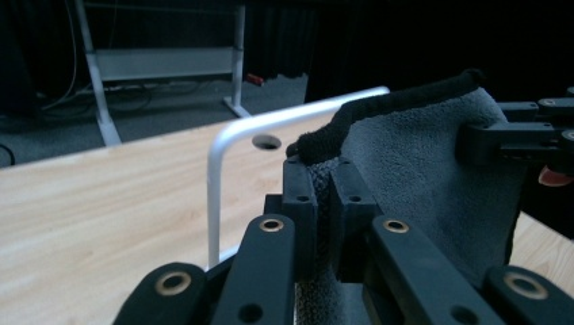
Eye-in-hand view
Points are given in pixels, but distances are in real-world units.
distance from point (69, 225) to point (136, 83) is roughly 179.1cm
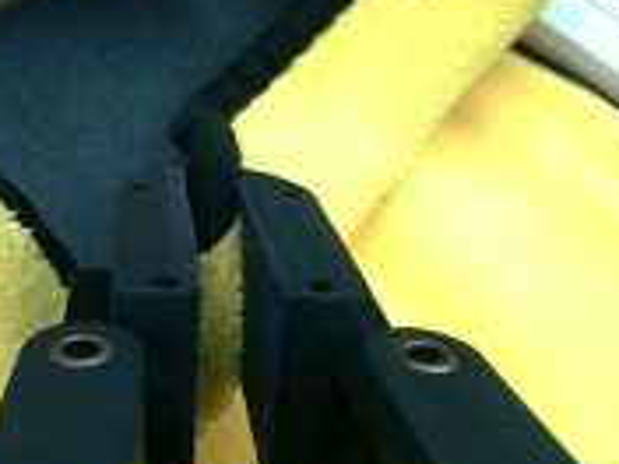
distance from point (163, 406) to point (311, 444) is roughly 1.7cm
